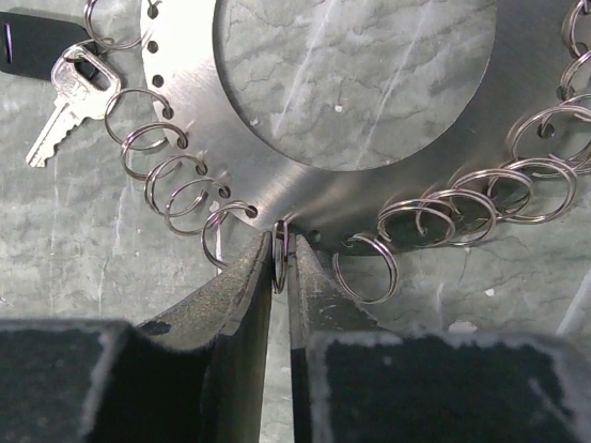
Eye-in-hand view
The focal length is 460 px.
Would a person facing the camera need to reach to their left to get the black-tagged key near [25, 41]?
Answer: No
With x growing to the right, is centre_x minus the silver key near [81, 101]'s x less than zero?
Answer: No
